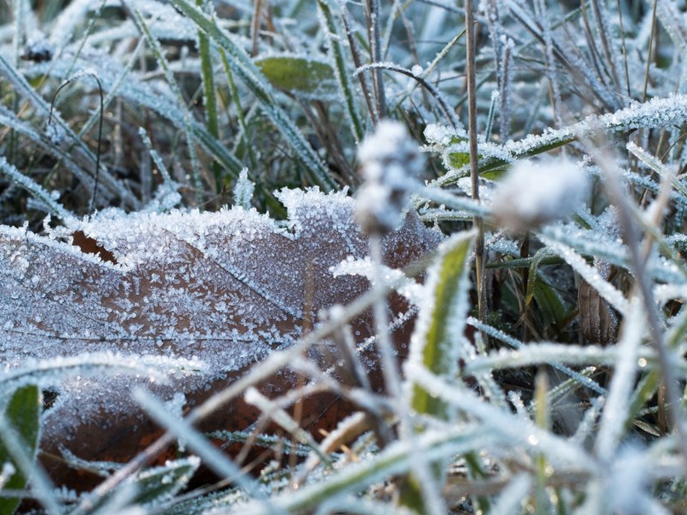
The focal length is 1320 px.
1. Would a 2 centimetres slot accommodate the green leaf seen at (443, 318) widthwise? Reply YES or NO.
YES
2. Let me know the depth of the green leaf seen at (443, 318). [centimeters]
approximately 20.9 centimetres
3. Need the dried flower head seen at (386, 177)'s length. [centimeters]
approximately 1.5 centimetres
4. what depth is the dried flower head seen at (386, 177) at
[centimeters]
approximately 17.9 centimetres
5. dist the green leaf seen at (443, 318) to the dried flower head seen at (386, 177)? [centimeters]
approximately 3.9 centimetres
